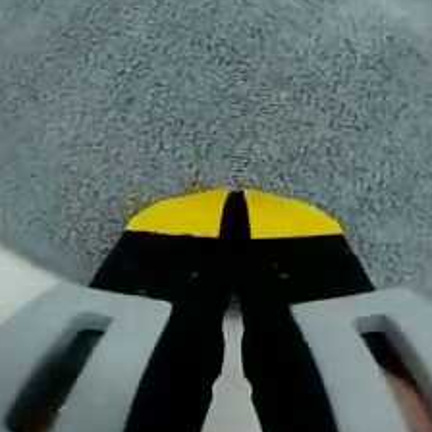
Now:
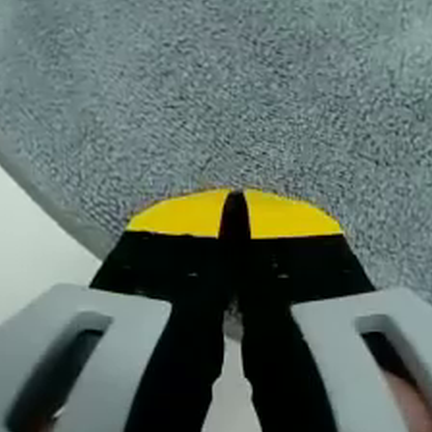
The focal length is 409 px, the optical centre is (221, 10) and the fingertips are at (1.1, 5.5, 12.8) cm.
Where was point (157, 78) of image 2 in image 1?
[120, 107]
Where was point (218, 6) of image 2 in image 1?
[162, 20]
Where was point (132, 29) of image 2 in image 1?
[81, 64]
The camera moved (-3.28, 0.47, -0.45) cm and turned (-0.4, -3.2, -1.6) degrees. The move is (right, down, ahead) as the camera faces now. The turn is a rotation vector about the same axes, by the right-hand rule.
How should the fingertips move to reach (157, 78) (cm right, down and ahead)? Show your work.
Match in image 1: (120, 107)
Lens distortion: too large to triangulate
Depth ≈ 14.3 cm
Right of the camera = (x − centre x) × depth / focal length = (157 − 221) × 14.3 / 409 = -2.2 cm
Down from the camera = (y − centre y) × depth / focal length = (78 − 10) × 14.3 / 409 = 2.4 cm
Offset = (right, down, depth) − fingertips = (-2.2, 2.4, 14.3) − (1.1, 5.5, 12.8) = (-3.3, -3.1, 1.5) cm
Between the fingers? no
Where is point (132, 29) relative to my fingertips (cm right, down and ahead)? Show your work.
Match in image 1: (81, 64)
Lens distortion: too large to triangulate
Depth ≈ 15.3 cm
Right of the camera = (x − centre x) × depth / focal length = (132 − 221) × 15.3 / 409 = -3.3 cm
Down from the camera = (y − centre y) × depth / focal length = (29 − 10) × 15.3 / 409 = 0.7 cm
Offset = (right, down, depth) − fingertips = (-3.3, 0.7, 15.3) − (1.1, 5.5, 12.8) = (-4.4, -4.8, 2.5) cm
Between the fingers? no
